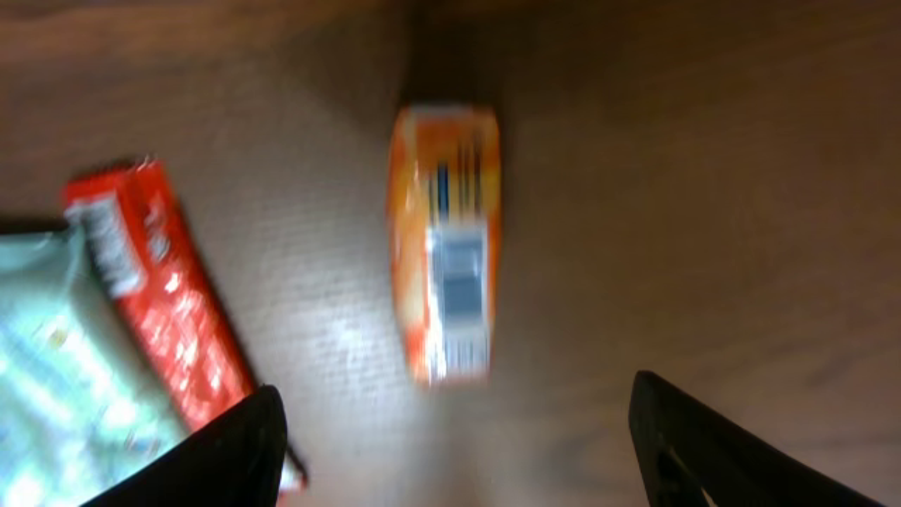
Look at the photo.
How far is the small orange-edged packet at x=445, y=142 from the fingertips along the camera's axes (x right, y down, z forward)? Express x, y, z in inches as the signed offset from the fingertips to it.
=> 0.0, -2.4, 0.6
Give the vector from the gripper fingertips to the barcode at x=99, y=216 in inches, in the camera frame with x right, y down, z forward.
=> -4.7, -1.8, 2.4
